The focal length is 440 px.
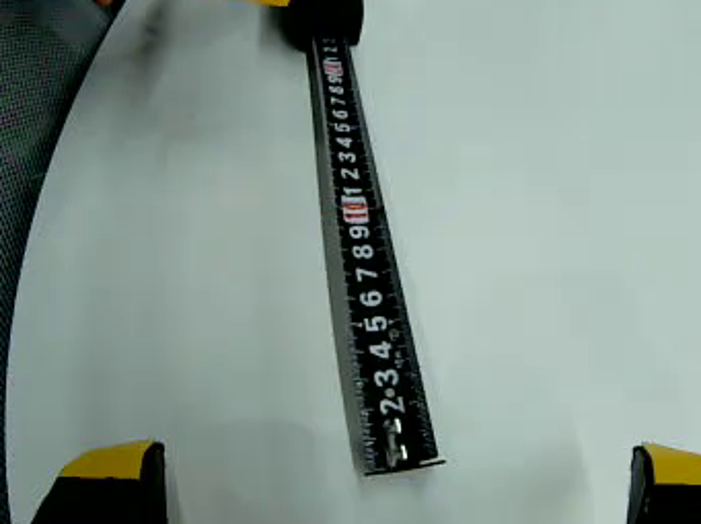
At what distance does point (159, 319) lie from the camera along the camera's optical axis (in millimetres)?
175

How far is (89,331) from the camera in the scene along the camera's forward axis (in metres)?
0.174

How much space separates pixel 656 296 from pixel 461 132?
5.02 inches

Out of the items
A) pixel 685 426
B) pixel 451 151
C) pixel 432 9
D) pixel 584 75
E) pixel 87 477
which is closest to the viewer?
pixel 87 477

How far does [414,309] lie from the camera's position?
171 millimetres

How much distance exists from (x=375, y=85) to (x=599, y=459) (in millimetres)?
216

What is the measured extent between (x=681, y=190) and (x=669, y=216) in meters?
0.025

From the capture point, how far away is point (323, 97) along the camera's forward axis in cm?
21.5

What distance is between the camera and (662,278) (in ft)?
0.551

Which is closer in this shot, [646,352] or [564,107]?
[646,352]

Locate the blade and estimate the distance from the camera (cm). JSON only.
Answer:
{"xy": [358, 229], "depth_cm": 17.9}

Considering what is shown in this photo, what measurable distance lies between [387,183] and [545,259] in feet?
0.262

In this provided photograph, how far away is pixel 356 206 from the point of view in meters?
0.184

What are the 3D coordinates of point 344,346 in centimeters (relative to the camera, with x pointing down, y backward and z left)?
(3.3, -16.6, 0.3)

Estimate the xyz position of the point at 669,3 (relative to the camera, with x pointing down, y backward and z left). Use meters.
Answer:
(-0.253, -0.284, -0.307)

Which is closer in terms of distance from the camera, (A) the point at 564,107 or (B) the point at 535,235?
(B) the point at 535,235

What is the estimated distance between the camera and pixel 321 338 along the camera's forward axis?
0.168 meters

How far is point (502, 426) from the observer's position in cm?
14.8
